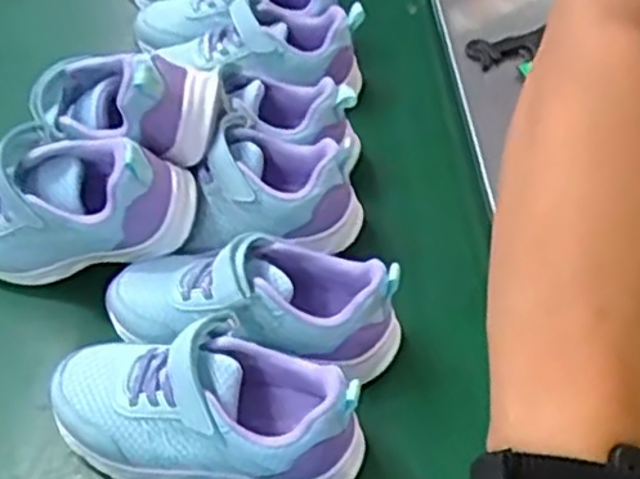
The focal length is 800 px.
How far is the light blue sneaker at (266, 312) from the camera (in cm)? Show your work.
Opposite edges: (111, 281), (403, 333)
Real size parallel to the image plane ≈ 18.2 cm
Size in the image = √((403 − 111)² + (333 − 281)²) = 297 px
Depth = focal length × real size / size in the image = 800 × 18.2 / 297 = 49.0 cm
